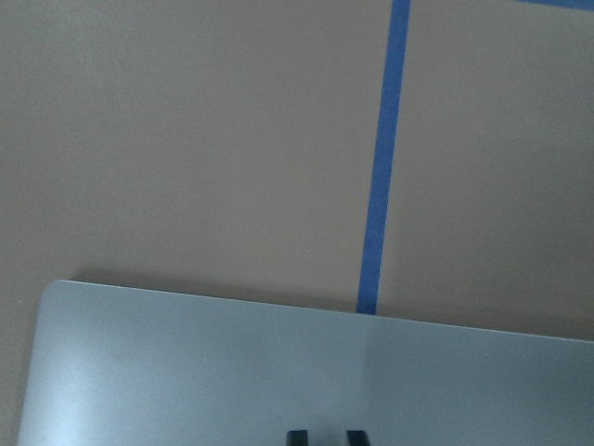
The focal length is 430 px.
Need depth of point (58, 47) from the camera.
226 mm
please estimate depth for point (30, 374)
203 mm
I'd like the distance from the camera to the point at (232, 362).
204 mm
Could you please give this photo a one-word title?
Surfaces
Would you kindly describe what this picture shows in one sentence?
A flat, silvery panel with a rounded corner lies on a plain grey surface marked with a blue stripe, and two small dark tips show at the bottom edge.
